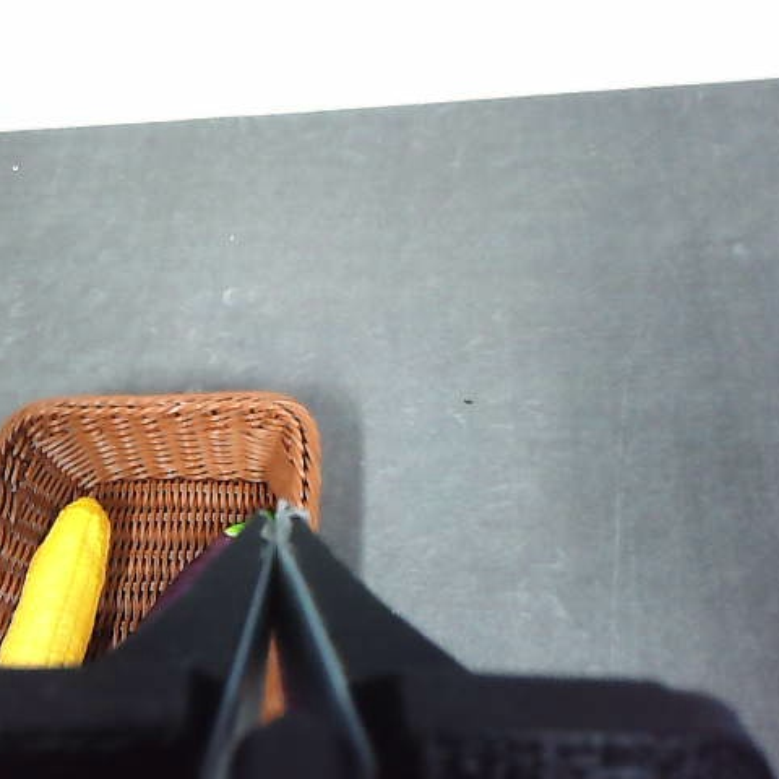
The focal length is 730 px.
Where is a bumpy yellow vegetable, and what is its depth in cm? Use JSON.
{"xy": [52, 620], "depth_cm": 37.9}
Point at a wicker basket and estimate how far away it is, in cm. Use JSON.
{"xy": [179, 466], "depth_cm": 45.1}
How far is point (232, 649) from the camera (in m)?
0.08
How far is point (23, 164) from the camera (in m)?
0.63
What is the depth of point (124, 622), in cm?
41.5
